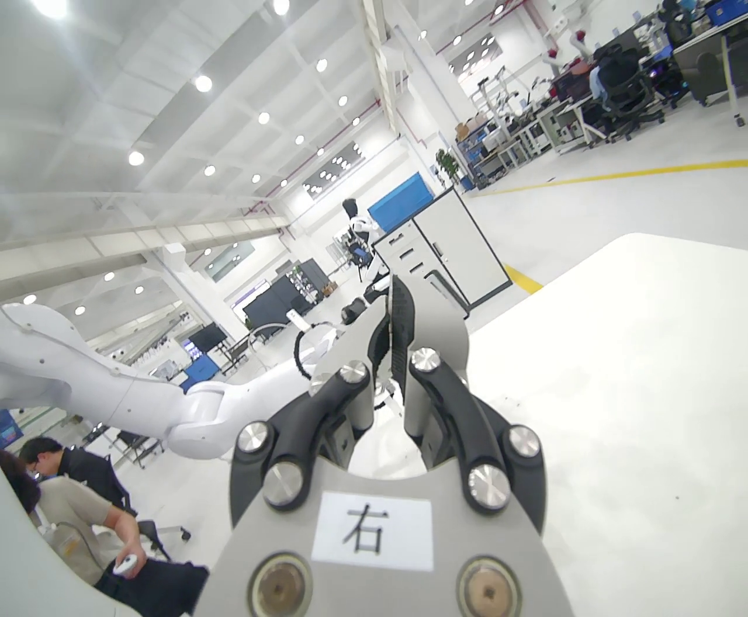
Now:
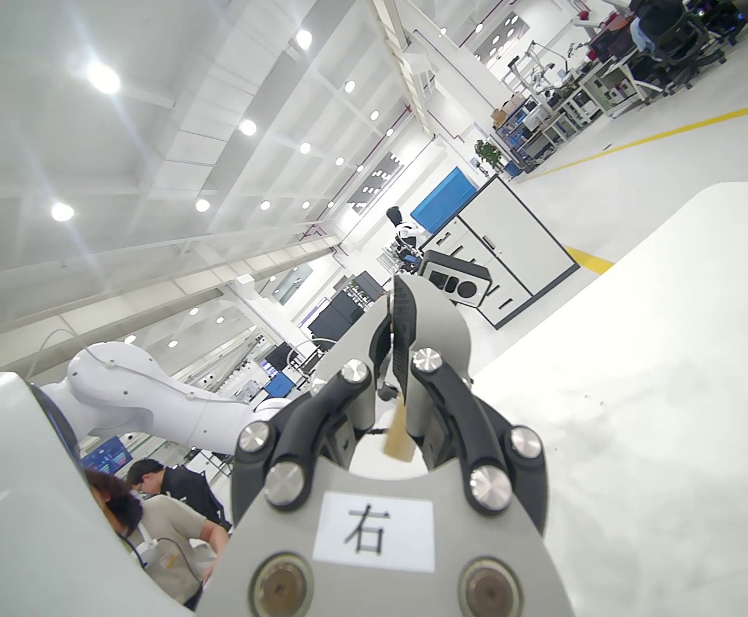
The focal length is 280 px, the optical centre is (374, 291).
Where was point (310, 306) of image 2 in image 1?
[246, 287]
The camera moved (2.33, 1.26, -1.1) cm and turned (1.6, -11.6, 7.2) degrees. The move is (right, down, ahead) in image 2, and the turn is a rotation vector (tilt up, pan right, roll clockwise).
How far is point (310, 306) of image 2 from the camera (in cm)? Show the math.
Same point in image 1: (246, 287)
Lens distortion: small
Corrected for the turn = (246, 287) rotated by (-1.6, 11.6, -7.2) degrees = (310, 306)
Disparity in x = 310 − 310 = 0 px, too small to triangulate
Estimated depth ≈ 723.8 cm
